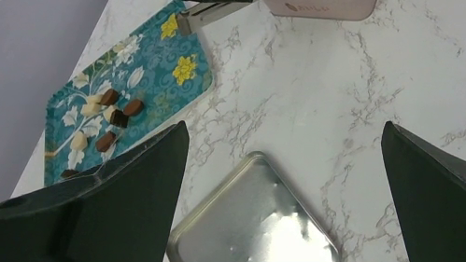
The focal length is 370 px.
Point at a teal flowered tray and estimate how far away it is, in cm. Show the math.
Location: (160, 67)
Edges: (45, 157), (198, 39)
Size in pixels = sqrt((198 - 45)^2 + (157 - 39)^2) = 193 px
Physical size ≈ 37.6 cm
Depth = focal length * physical size / size in pixels = 370 * 37.6 / 193 = 72.1 cm
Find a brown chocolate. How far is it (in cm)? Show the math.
Location: (105, 142)
Edges: (97, 149), (114, 133)
Size in pixels = sqrt((114 - 97)^2 + (149 - 133)^2) = 23 px
Physical size ≈ 4.0 cm
Depth = focal length * physical size / size in pixels = 370 * 4.0 / 23 = 64.3 cm
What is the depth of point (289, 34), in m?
0.577
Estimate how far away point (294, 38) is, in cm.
56.8
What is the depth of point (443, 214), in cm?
9.1
